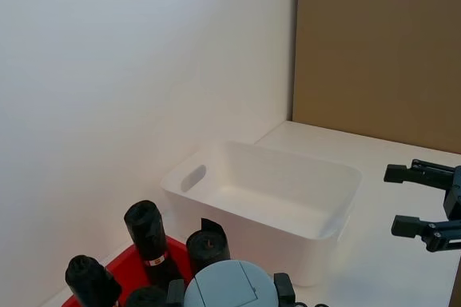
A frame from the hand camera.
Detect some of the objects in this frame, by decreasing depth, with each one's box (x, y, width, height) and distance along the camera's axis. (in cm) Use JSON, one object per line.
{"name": "white plastic bin", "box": [161, 142, 200, 144], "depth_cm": 62.3}
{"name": "black bag roll", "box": [124, 200, 58, 90], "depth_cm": 38.5}
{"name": "black bag roll", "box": [186, 218, 45, 58], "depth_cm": 34.0}

